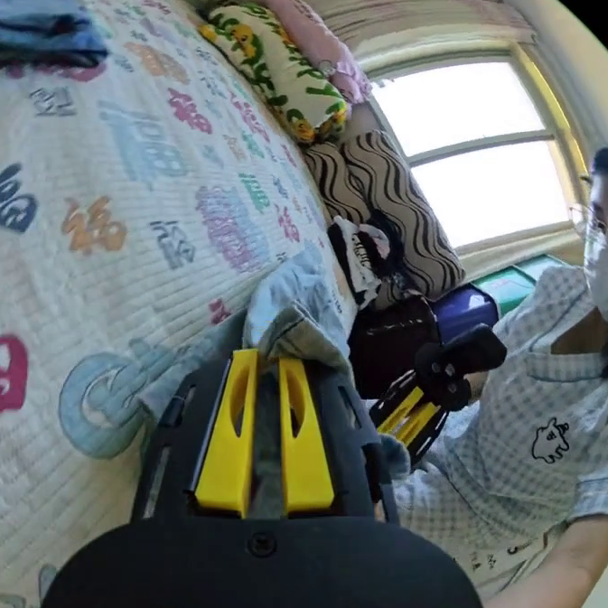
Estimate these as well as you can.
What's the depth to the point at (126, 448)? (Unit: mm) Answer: 144
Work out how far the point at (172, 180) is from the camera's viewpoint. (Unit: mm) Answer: 290
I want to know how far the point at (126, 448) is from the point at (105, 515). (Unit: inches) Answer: 2.3
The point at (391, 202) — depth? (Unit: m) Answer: 1.286
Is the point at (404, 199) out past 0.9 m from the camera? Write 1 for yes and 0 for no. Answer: 1
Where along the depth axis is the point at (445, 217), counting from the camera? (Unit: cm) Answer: 165.1
